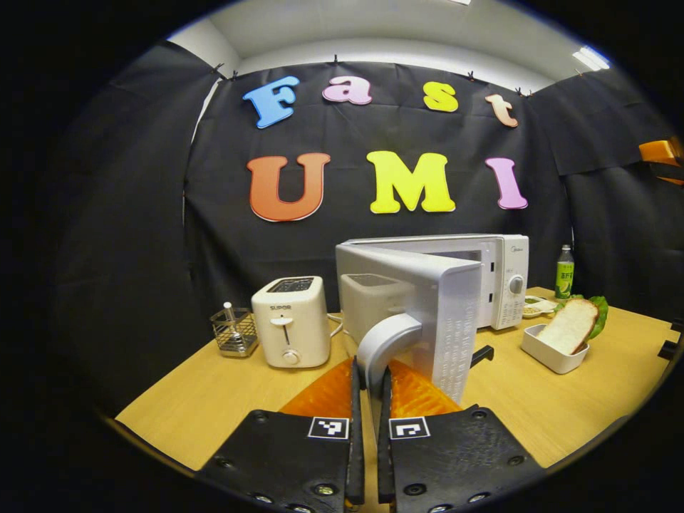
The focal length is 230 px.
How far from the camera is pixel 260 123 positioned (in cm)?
79.1

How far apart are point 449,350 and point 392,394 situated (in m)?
0.045

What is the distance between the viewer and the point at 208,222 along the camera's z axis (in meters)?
0.767

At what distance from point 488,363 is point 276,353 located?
0.387 m

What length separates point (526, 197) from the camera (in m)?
0.801

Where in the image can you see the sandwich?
(573, 324)

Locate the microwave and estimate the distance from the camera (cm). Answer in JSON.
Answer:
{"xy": [491, 274], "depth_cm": 41.8}

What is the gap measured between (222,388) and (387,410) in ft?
1.216

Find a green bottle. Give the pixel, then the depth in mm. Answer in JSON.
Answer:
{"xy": [565, 271], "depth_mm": 452}

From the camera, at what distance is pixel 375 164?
0.835m

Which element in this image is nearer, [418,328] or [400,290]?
[418,328]

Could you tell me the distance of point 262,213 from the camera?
2.637ft

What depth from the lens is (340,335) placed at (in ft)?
1.677

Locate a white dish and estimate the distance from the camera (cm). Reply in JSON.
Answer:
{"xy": [553, 353], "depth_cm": 21.7}

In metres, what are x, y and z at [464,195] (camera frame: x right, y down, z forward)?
(0.506, -0.298, 0.831)

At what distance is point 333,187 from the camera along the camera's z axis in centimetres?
83.1

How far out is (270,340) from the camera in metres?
0.366

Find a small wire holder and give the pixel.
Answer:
[233,332]

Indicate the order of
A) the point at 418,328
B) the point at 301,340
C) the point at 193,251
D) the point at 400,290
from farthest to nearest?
the point at 193,251 → the point at 301,340 → the point at 400,290 → the point at 418,328

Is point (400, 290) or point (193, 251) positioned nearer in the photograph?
point (400, 290)

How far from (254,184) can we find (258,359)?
0.689 m

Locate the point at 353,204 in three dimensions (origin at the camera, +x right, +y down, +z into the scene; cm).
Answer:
(4.1, -22.1, 83.7)

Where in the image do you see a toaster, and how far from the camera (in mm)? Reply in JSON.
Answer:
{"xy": [291, 320], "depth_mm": 359}
